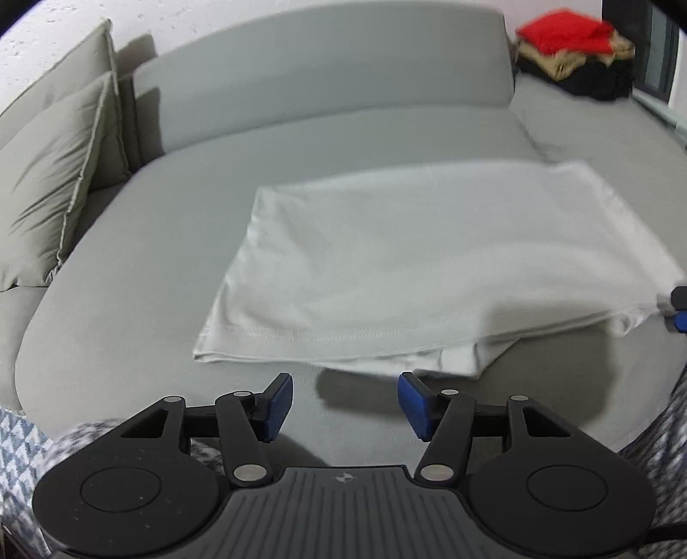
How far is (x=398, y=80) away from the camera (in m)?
0.497

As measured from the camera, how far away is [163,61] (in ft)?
1.593

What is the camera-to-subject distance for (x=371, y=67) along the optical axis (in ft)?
1.600

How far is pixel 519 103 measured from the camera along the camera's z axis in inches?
18.12

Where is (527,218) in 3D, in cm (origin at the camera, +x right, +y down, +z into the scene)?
(17.8, -8.4, 26.9)

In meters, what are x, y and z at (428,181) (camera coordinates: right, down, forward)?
(0.094, -0.140, 0.337)

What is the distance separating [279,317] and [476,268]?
15.1 centimetres

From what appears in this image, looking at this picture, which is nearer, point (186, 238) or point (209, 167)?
point (186, 238)

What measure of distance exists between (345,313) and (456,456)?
0.523ft

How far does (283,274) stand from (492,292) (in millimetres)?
160

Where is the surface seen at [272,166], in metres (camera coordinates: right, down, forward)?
(-0.105, -0.197, 0.417)

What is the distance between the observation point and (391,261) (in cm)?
24.9

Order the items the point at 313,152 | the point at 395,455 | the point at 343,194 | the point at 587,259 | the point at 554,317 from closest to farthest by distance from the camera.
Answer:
1. the point at 395,455
2. the point at 554,317
3. the point at 587,259
4. the point at 343,194
5. the point at 313,152

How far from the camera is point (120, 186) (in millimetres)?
532

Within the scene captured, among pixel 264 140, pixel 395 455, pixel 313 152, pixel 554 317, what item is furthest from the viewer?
pixel 264 140

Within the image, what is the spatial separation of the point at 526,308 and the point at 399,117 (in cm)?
42.9

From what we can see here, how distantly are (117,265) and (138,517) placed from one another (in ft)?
1.346

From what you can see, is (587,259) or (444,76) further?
(444,76)

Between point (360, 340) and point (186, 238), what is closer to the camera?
point (360, 340)

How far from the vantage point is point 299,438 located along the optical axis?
0.171 m

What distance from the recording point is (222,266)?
0.969 feet

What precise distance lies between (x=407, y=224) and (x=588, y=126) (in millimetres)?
383

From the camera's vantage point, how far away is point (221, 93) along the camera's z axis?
528 mm
